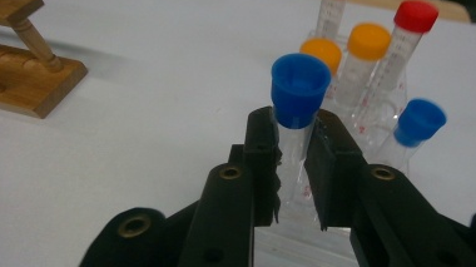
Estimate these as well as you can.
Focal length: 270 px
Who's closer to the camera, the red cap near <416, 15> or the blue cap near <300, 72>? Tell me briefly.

Looks like the blue cap.

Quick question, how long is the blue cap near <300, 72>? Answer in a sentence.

I make the blue cap near <300, 72> about 2.0 centimeters.

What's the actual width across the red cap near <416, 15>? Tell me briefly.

About 2.0 centimeters across.

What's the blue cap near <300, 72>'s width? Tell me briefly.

Something like 1.3 centimeters.

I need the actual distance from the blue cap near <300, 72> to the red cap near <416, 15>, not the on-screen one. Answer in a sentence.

They're about 11.4 centimeters apart.

